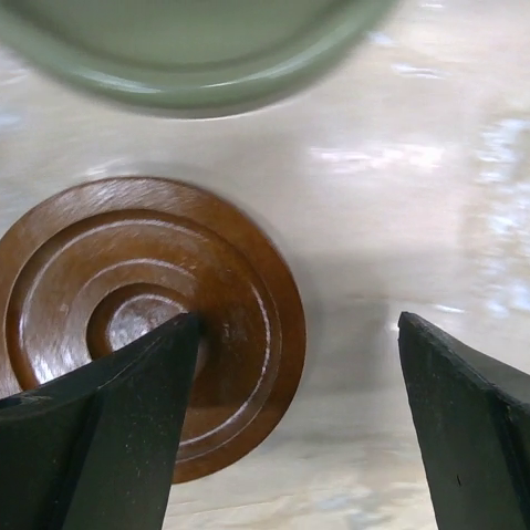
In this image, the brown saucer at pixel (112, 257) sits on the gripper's left.
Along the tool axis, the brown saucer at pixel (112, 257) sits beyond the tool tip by 1.5 cm.
